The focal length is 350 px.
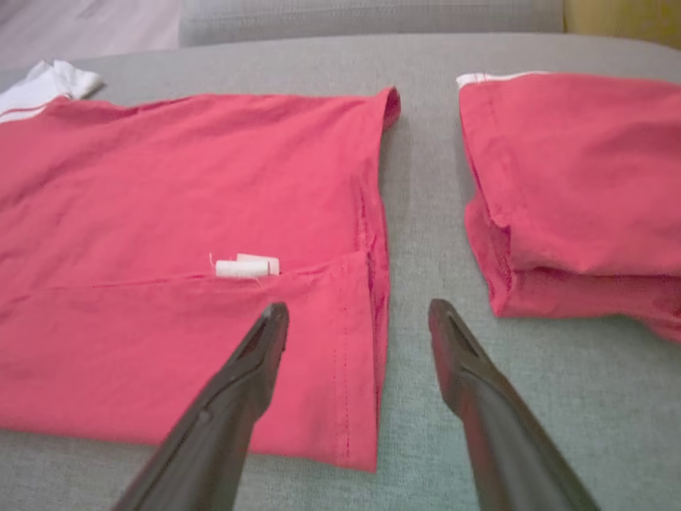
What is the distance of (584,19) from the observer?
1.466 ft

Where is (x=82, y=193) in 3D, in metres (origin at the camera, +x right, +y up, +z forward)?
(-0.175, 0.042, 0.244)

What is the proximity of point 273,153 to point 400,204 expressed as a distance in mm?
96

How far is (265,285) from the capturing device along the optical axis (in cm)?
18.5

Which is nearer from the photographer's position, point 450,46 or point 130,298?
point 130,298

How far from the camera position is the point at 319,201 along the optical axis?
0.712ft

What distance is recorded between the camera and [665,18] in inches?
14.83

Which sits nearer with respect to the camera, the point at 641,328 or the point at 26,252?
the point at 641,328

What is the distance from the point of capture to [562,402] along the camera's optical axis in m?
0.147

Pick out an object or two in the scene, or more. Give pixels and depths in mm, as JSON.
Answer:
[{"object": "flat red garment", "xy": [147, 184], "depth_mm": 241}]

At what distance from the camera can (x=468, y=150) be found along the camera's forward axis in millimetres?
191

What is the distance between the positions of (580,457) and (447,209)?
0.454ft

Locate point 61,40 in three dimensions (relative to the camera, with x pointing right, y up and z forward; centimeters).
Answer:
(-106.0, 81.8, 137.5)

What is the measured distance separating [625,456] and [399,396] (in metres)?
0.097

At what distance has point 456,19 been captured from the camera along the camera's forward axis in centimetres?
45.6

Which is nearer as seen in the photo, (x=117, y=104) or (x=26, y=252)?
(x=26, y=252)

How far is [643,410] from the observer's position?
141 mm

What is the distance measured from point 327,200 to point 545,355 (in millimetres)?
144
